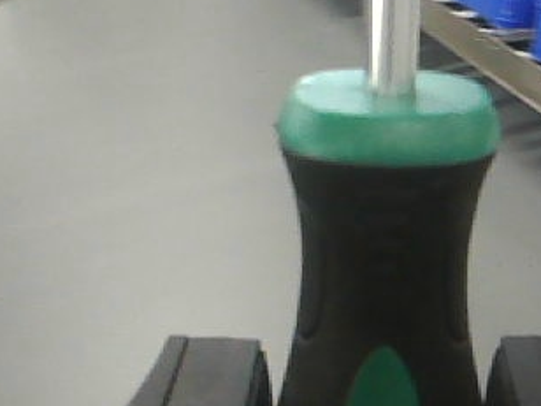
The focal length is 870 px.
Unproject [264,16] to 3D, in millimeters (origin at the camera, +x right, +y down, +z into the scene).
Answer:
(-25, -730, 3407)

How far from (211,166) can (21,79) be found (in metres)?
0.995

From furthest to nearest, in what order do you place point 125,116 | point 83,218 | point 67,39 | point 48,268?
1. point 67,39
2. point 125,116
3. point 83,218
4. point 48,268

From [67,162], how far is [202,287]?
0.774 m

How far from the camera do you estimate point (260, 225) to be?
218.5 centimetres

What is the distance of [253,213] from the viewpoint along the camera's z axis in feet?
7.331

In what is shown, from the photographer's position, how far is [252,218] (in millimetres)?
2220

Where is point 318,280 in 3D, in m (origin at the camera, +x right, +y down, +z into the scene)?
(0.006, 0.009, 0.106)

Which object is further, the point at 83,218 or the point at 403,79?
the point at 83,218

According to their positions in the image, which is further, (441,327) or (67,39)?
(67,39)

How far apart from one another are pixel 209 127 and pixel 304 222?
257.9 centimetres

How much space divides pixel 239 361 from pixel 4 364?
1870 millimetres

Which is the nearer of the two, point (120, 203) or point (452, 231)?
point (452, 231)

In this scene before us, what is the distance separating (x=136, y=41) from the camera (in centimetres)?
332.8

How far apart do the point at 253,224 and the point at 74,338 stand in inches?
20.24

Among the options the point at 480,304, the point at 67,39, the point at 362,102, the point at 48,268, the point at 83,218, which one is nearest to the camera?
the point at 362,102

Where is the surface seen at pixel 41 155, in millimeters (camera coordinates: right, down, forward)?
(-655, -140, 2626)

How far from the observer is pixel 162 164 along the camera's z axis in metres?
2.506

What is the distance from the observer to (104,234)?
2.239 metres

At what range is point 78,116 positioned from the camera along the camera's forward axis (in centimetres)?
282.7

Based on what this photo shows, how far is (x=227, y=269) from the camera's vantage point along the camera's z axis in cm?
205.0

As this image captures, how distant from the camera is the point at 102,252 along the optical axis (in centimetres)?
217.3
